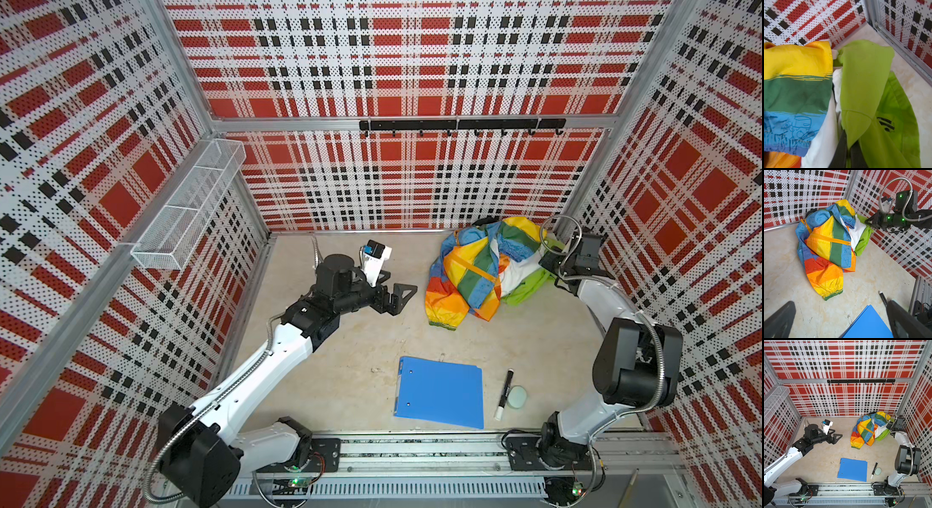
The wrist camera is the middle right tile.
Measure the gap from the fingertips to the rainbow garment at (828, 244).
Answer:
roughly 33.4 cm
